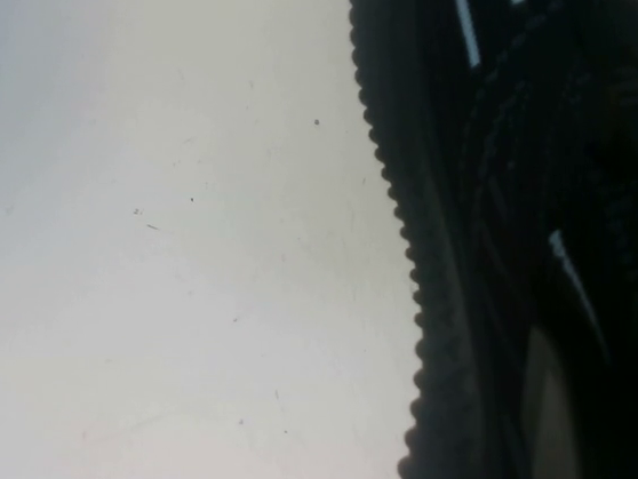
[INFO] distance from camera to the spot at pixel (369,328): 16 in
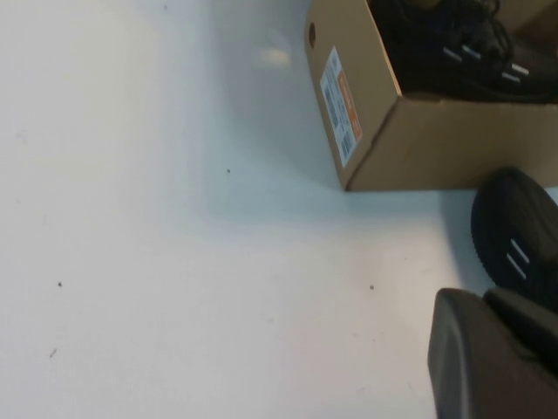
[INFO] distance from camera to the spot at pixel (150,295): 16 in
